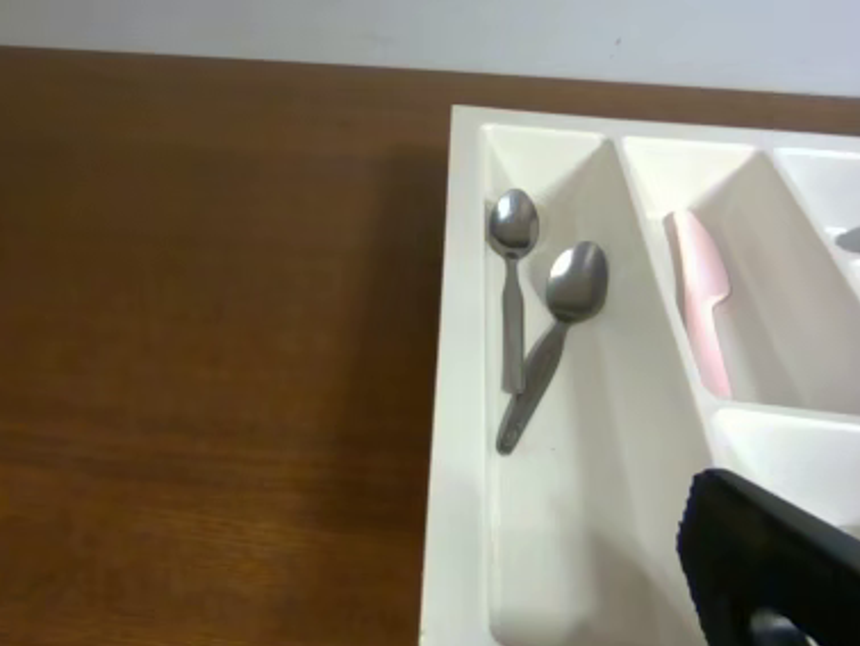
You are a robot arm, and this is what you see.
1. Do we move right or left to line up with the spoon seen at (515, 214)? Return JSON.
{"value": "right"}
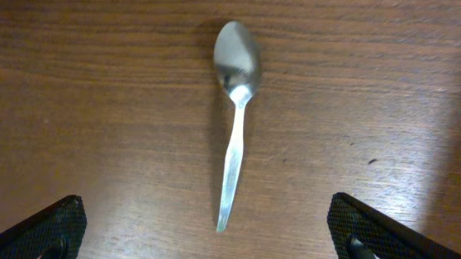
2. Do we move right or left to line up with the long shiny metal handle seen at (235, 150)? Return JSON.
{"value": "right"}
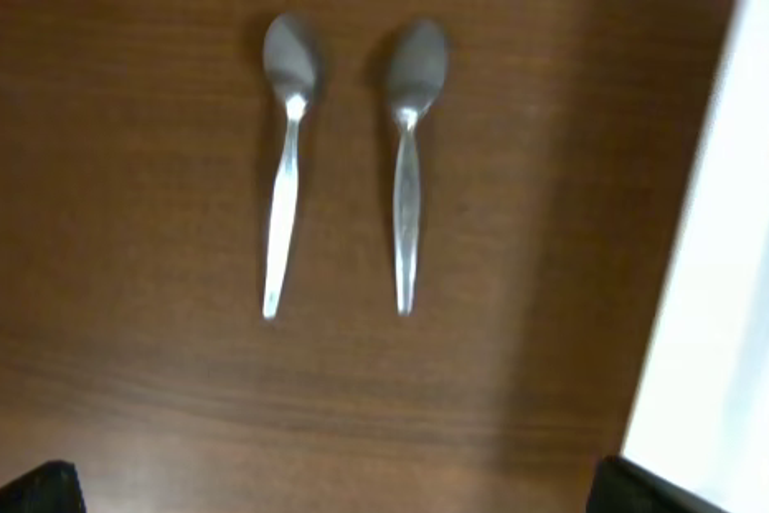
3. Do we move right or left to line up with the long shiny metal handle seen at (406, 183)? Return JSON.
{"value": "right"}
